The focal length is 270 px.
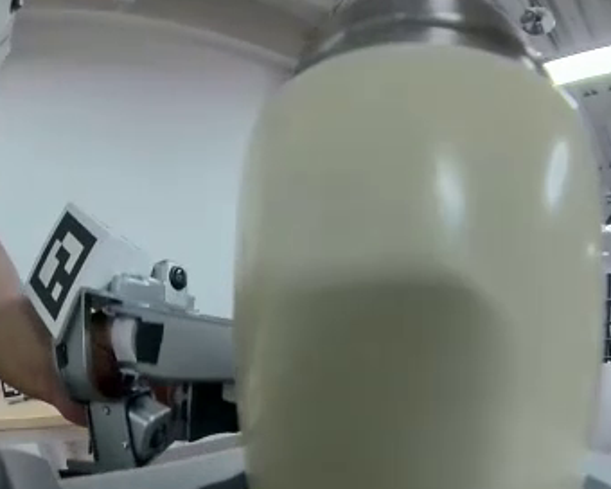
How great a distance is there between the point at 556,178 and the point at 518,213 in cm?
1.3

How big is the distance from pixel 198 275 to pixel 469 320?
1.67 m

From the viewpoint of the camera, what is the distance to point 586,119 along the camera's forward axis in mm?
1561

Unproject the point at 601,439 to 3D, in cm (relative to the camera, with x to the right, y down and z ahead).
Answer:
(43.2, 29.0, 17.4)

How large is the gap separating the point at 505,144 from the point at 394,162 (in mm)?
21

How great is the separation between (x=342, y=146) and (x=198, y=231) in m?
1.67

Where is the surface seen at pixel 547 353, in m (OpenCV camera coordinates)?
(0.039, 0.017, 0.030)

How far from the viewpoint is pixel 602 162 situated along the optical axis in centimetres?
226.5

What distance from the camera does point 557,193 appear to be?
36 mm

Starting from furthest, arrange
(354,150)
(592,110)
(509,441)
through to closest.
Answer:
(592,110)
(354,150)
(509,441)

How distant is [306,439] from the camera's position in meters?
0.04

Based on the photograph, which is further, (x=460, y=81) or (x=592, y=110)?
(x=592, y=110)

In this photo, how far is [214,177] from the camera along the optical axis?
1.68 metres

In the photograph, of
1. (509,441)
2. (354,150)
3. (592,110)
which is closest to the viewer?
(509,441)

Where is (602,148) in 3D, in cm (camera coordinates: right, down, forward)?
(339.6, -151.0, 205.3)

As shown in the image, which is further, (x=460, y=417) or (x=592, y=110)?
(x=592, y=110)

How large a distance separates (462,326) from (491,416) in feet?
0.05

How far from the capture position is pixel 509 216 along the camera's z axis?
0.04 m

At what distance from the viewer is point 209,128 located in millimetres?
1684

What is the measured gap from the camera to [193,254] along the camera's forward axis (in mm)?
1578

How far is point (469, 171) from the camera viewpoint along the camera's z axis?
0.04 meters

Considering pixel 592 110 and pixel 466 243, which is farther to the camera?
pixel 592 110

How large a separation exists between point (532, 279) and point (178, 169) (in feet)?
5.85
